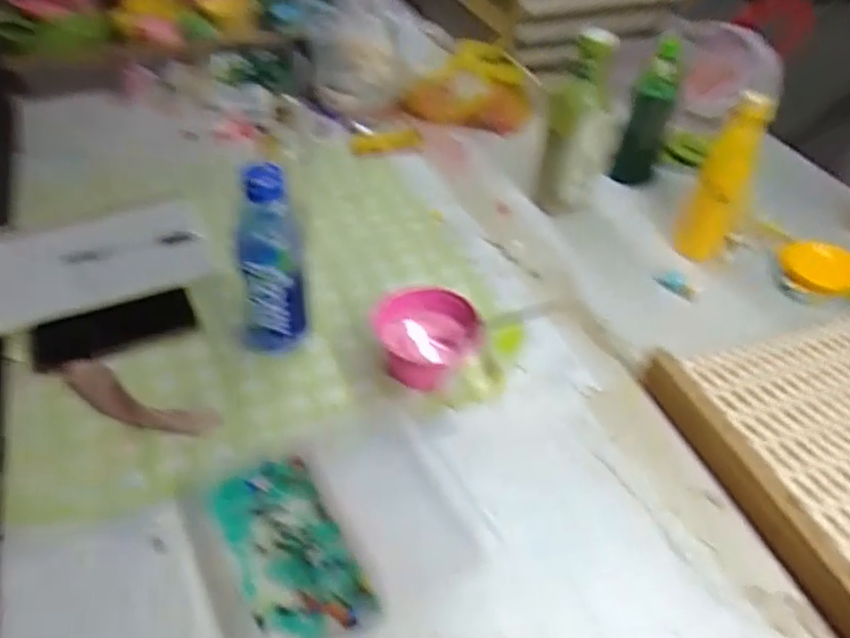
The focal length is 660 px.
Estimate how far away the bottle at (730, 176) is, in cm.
84.4
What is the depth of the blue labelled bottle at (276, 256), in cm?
66.1
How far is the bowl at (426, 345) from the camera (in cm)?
70.2
